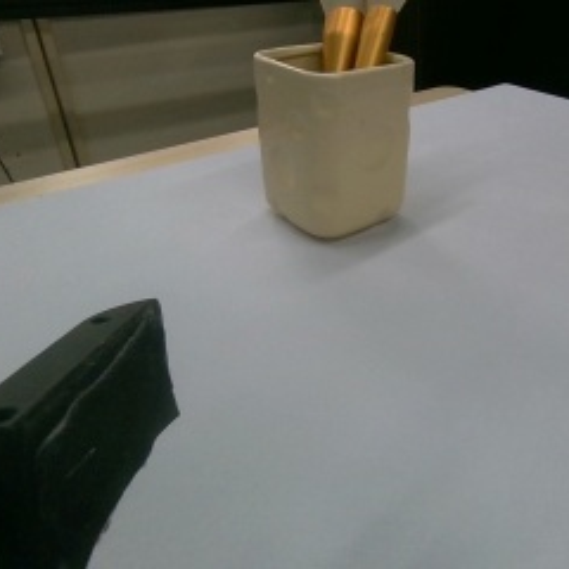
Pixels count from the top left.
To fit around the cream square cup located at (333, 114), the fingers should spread 96 millimetres.
